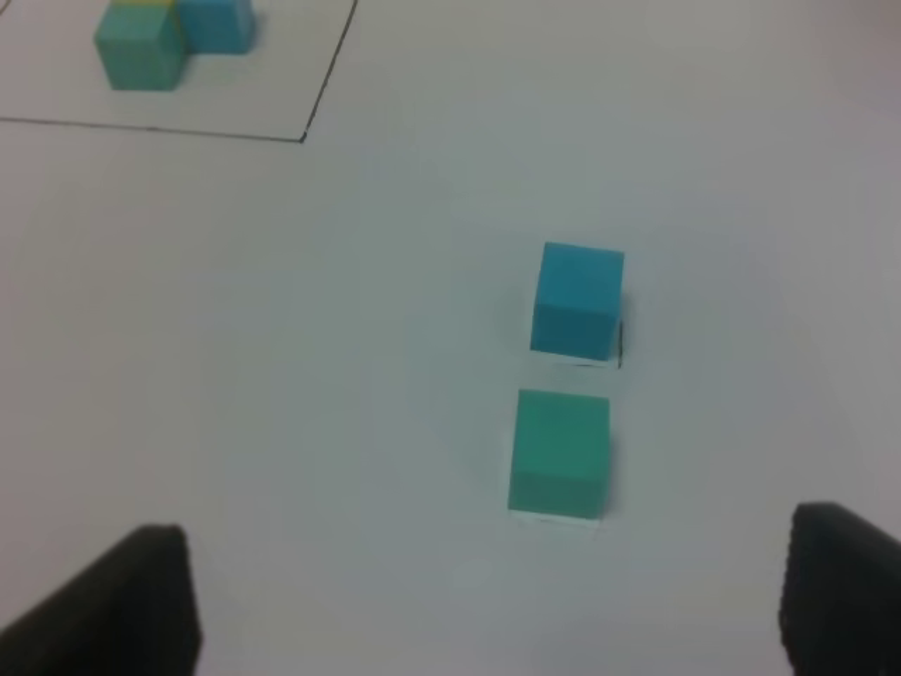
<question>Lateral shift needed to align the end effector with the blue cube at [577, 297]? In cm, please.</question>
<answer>6.6 centimetres to the right.</answer>
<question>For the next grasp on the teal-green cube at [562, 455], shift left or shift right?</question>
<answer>Right.</answer>
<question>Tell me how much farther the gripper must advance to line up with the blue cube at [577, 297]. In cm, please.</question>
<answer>Around 28.6 centimetres.</answer>
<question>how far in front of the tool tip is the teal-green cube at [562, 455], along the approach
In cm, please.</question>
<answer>Around 21.2 centimetres.</answer>
